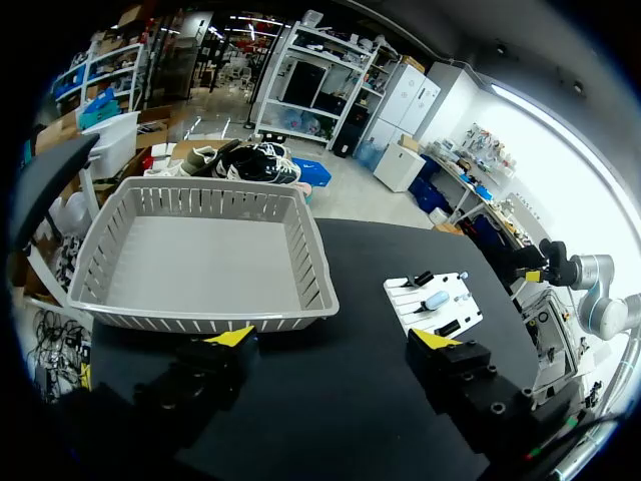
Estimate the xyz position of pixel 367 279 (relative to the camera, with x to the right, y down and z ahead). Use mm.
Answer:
(60, 50, 394)

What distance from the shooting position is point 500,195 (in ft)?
7.883

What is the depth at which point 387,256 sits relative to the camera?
467 millimetres

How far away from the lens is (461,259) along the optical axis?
63.6 centimetres

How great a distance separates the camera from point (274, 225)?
0.394 metres

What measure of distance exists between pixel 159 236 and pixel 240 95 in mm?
4790

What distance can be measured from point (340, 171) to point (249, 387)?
269.2 cm

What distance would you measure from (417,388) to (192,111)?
417.0 cm

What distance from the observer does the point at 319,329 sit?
0.290 meters

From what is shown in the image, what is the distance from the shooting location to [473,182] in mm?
2651

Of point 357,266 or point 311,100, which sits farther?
point 311,100

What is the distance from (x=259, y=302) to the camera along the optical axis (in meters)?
0.279

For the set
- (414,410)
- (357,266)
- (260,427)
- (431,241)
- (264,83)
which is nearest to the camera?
(260,427)

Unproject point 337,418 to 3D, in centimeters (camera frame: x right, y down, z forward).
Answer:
(0.2, 20.9, 20.6)

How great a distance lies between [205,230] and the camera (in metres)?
0.317

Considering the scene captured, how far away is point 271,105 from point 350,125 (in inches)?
47.54

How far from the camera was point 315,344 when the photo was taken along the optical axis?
271 millimetres

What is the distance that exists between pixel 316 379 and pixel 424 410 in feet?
0.617

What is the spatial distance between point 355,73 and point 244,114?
1.974m

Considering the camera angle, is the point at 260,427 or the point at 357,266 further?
the point at 357,266

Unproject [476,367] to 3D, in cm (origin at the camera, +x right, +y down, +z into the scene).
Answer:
(5.5, 4.5, 6.0)

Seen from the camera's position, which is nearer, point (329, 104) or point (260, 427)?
point (260, 427)

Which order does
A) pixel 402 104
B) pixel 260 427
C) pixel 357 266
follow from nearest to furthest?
pixel 260 427
pixel 357 266
pixel 402 104
